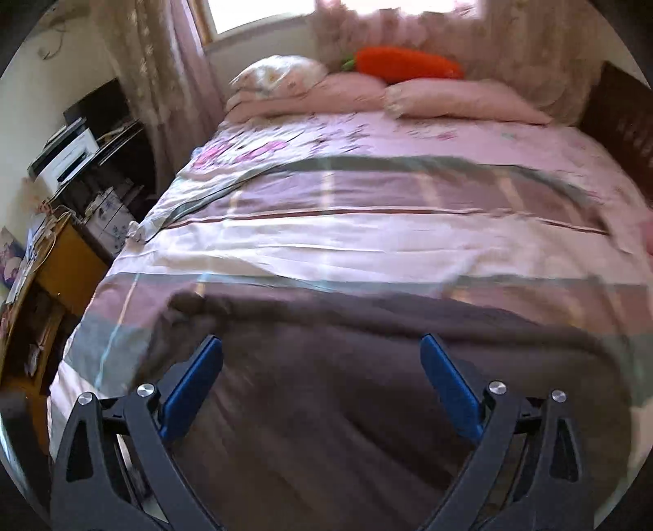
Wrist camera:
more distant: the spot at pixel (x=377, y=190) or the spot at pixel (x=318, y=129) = the spot at pixel (x=318, y=129)
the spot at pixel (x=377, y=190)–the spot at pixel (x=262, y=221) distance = 0.238 m
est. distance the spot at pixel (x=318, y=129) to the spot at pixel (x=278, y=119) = 0.240 m
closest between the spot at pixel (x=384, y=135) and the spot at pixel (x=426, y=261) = the spot at pixel (x=426, y=261)
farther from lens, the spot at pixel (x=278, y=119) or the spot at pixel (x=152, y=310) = the spot at pixel (x=278, y=119)
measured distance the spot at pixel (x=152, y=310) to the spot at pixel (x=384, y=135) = 0.732 m
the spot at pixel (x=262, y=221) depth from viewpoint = 0.477 m
